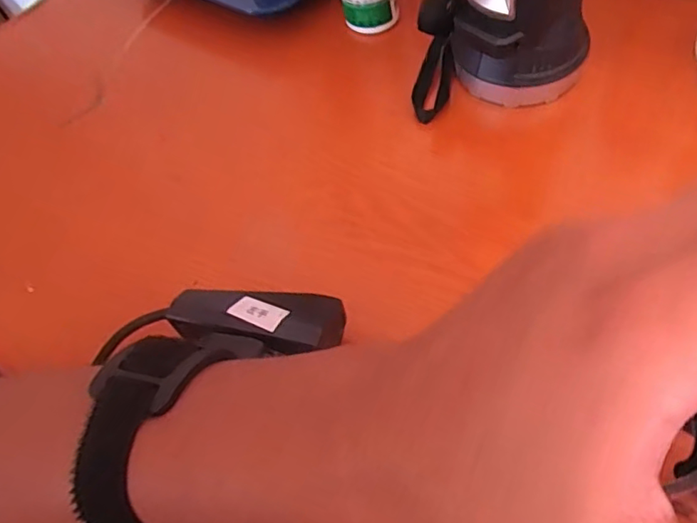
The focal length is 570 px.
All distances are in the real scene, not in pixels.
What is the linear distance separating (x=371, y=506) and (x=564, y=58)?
26.9 cm

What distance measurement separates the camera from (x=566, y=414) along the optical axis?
0.11m

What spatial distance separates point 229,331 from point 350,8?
0.24 metres

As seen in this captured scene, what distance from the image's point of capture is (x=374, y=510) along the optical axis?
0.15 meters

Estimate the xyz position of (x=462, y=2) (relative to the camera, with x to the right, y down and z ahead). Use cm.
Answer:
(6.5, -14.6, 30.7)

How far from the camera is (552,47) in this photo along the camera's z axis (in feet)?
1.00

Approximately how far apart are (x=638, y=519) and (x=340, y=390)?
8.8 cm

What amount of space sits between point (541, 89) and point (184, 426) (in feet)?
0.89

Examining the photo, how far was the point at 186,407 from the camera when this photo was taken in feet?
0.65

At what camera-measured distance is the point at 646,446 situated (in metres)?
0.10

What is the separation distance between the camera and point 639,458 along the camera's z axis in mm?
105

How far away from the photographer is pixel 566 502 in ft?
0.37

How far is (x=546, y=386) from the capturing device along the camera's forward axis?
117 millimetres

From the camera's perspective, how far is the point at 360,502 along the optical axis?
154mm

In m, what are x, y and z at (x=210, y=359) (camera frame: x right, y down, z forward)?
(-0.046, 0.033, 0.213)

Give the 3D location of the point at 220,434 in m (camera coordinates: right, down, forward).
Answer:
(-0.036, 0.051, 0.183)

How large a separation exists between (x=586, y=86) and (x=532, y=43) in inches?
2.27
